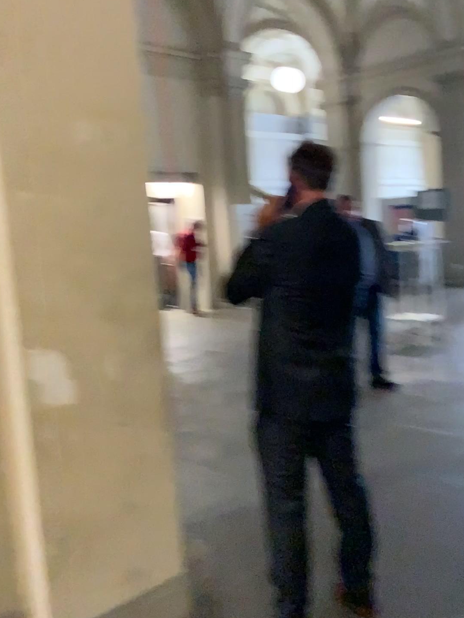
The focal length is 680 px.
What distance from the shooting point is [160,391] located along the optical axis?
255cm

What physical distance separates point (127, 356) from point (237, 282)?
0.47m

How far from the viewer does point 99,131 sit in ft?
7.57

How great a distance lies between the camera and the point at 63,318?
88.3 inches

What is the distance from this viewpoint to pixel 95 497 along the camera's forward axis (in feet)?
7.70

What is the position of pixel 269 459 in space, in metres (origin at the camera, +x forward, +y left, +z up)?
(2.34, -0.13, -0.51)

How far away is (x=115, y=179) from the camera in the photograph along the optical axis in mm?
2346

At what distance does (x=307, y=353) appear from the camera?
7.56ft

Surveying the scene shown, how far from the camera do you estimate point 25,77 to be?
2.12m

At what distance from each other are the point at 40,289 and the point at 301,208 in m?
0.89

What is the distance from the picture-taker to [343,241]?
232 cm

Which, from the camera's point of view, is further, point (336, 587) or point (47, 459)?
point (336, 587)

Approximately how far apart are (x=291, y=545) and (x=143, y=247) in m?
1.16

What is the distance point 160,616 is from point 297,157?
174 cm

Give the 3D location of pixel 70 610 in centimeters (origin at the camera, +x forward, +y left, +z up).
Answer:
(229, 54, -100)

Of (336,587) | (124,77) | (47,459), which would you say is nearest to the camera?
(47,459)

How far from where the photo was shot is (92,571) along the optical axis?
2.34 meters

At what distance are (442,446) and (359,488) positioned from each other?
6.73 ft

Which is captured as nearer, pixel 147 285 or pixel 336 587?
pixel 147 285

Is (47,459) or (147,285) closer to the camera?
(47,459)

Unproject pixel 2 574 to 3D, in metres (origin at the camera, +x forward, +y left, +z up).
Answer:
(2.29, 0.76, -0.88)

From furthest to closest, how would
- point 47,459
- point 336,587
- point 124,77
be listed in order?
1. point 336,587
2. point 124,77
3. point 47,459

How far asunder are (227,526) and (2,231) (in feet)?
6.66
